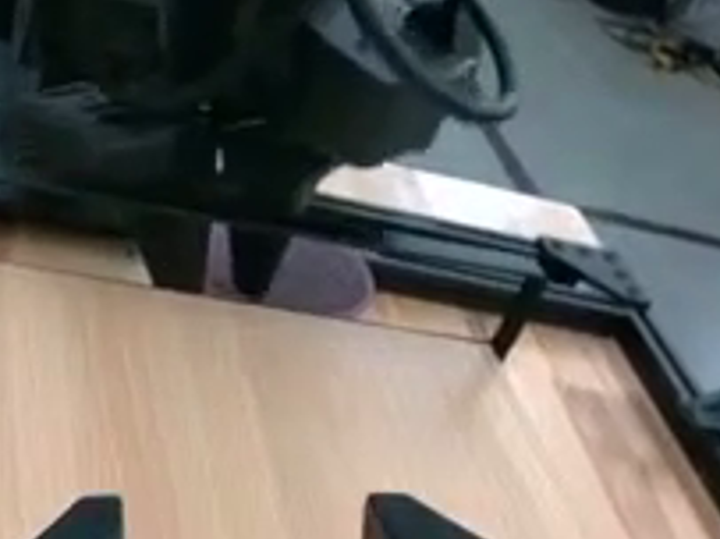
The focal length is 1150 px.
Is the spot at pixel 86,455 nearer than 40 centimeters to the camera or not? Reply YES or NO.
YES.

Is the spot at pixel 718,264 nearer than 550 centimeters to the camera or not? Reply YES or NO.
YES.

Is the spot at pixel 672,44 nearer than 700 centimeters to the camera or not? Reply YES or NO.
YES.

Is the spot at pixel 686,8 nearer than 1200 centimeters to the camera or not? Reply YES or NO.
YES.

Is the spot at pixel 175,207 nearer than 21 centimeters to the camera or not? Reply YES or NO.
NO.

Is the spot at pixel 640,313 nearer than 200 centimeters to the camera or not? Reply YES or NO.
YES.

